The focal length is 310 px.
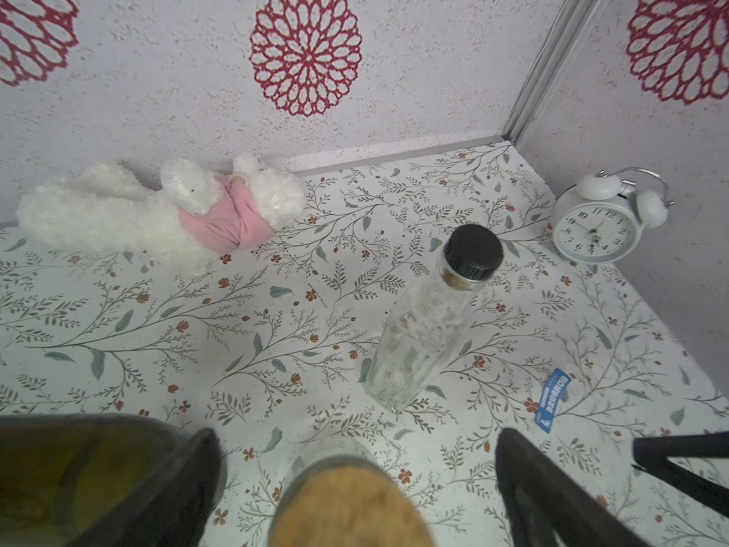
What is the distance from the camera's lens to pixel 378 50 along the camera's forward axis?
1.578ft

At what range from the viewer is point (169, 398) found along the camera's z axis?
13.84 inches

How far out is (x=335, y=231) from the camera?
1.612ft

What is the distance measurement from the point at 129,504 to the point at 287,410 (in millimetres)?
310

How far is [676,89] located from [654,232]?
0.194m

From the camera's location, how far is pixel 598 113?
53.0 centimetres

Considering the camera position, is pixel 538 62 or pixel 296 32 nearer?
pixel 296 32

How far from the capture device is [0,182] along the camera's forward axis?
429mm

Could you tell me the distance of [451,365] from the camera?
397mm

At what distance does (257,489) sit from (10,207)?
21.53 inches

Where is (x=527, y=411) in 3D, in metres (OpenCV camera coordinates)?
(0.198, 0.157, 0.375)

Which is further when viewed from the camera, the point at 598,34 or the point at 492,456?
the point at 598,34

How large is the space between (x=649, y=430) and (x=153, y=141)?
77.0 cm

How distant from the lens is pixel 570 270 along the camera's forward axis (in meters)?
0.487

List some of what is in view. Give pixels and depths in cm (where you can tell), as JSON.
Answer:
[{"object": "cork", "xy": [351, 502]}, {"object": "clear black-capped bottle", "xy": [422, 331]}, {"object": "loose blue label", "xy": [552, 400], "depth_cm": 38.4}]

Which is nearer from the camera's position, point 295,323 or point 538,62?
point 295,323

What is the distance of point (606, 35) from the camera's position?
1.617ft

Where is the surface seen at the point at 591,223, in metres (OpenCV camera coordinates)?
(0.331, -0.069, 0.449)
